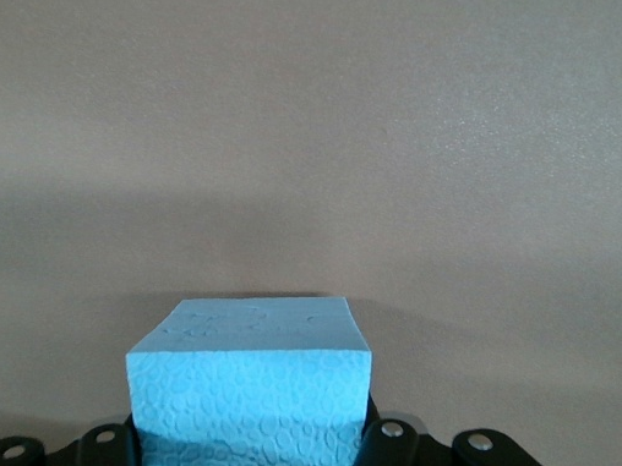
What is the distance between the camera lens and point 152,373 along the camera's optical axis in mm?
117

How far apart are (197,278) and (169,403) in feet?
0.245

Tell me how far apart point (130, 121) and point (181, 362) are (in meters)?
0.107

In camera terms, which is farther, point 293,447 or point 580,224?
point 580,224

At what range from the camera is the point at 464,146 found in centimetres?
18.3

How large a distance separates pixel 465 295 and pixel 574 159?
0.218 feet

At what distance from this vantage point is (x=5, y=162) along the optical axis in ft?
0.604

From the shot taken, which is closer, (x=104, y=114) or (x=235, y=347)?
(x=235, y=347)

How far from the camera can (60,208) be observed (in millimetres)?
186

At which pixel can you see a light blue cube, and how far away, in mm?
[249,398], 118 mm

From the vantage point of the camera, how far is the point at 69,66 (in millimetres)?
179

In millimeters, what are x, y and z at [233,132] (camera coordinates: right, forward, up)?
(-30, 181, 39)

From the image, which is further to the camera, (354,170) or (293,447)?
(354,170)

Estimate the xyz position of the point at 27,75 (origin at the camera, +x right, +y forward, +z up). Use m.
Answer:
(-0.113, 0.180, 0.063)

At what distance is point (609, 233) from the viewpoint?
0.611 feet

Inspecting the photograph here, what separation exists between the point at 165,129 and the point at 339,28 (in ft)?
0.253

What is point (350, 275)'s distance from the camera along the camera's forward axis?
0.189 m

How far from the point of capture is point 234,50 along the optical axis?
0.584 feet
